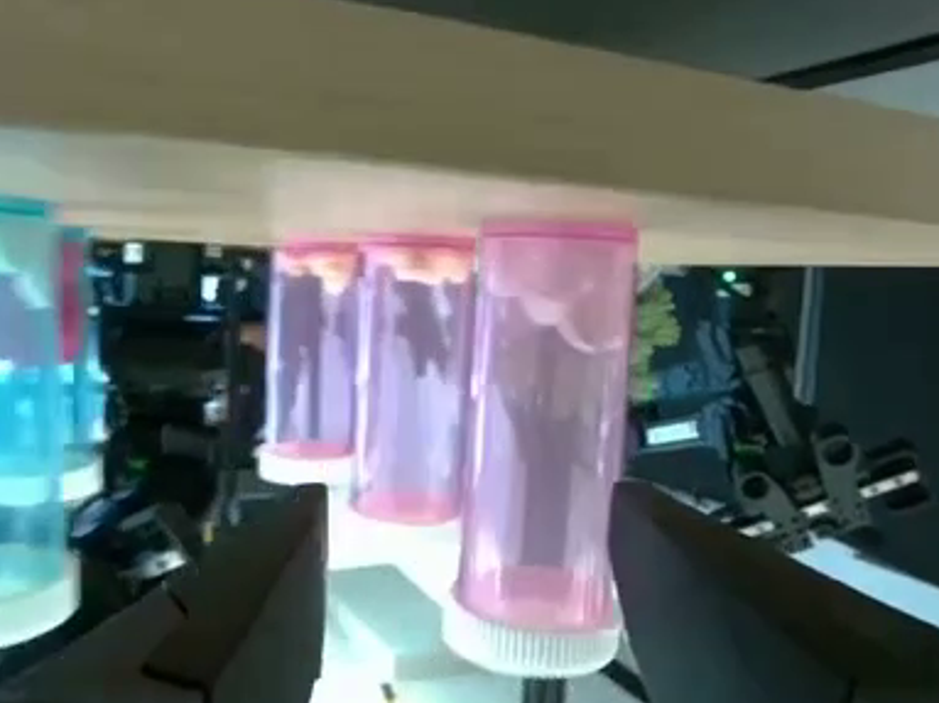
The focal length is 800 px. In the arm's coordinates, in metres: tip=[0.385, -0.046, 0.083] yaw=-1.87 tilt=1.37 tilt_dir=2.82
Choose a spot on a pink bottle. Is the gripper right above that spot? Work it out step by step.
Pink bottle: at (545, 420)
Where the gripper would land: (490, 527)
Error right in the image ≈ 0.007 m
Error up in the image ≈ -0.004 m
Image right, in the arm's axes = (cos(yaw), sin(yaw)) = (cos(-1.87), sin(-1.87)) = (-0.295, -0.956)
Image up, in the arm's axes = (-sin(yaw), cos(yaw)) = (0.956, -0.295)
Move = error right * image right + error up * image up = 0.007 * (-0.295, -0.956) + (-0.004) * (0.956, -0.295) = (-0.006, -0.006) m
Goal = tip + move = (0.385, -0.046) + (-0.006, -0.006) = (0.379, -0.052) m
Length of the move = sqrt((-0.006)^2 + (-0.006)^2) = 0.008 m
Lined up (within 0.02 m)? 0.008 < 0.02, so yes
